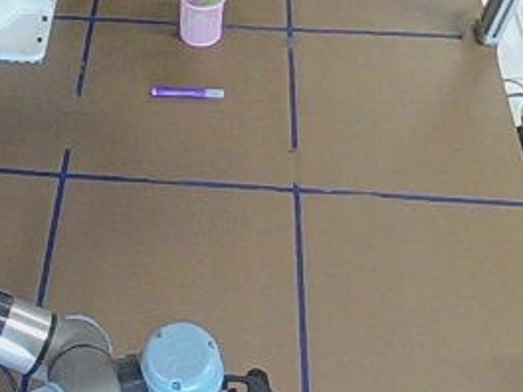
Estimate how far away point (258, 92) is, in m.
1.366
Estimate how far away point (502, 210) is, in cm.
121.2
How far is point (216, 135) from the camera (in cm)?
130.7
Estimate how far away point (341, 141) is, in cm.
129.8
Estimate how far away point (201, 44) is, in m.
1.436
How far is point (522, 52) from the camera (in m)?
1.572
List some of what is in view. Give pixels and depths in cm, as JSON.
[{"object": "pink mesh pen holder", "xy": [201, 10], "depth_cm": 138.9}, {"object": "purple highlighter pen", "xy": [159, 90], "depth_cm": 136.6}]
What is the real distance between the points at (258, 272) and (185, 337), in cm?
46.4
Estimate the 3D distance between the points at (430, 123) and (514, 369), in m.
0.469
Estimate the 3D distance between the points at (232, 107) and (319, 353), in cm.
49.4
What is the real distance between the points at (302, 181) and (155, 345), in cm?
62.8
